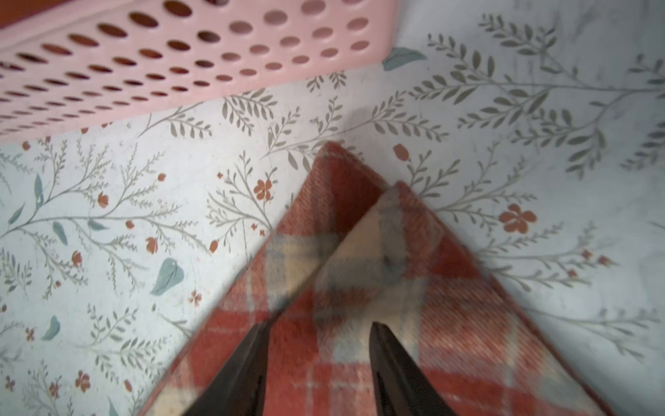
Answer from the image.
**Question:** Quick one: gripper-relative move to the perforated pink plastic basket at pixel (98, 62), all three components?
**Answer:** Move the gripper 10.4 centimeters left, 9.5 centimeters up and 5.8 centimeters forward.

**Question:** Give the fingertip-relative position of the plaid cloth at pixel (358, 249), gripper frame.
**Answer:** Should be 1.7 centimeters right, 1.5 centimeters up and 3.7 centimeters forward.

